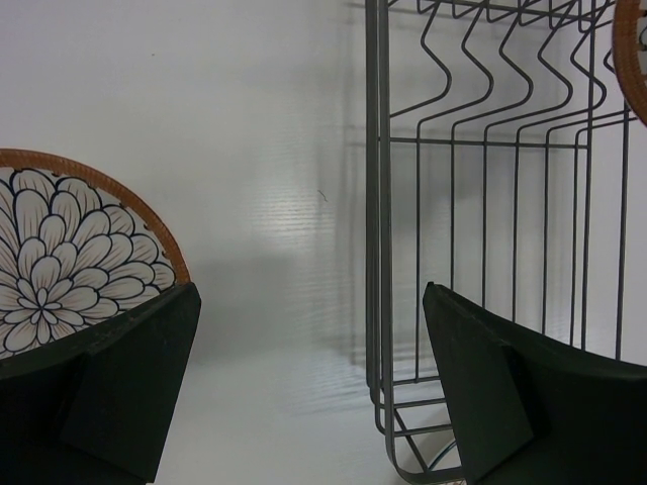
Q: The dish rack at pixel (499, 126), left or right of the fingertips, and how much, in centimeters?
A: 15.9 right
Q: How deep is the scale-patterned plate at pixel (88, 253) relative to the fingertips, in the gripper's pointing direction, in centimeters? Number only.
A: 8.5
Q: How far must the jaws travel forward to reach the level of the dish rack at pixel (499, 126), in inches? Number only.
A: 8.5
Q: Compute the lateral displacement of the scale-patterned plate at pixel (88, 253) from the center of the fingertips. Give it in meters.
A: 0.154 left
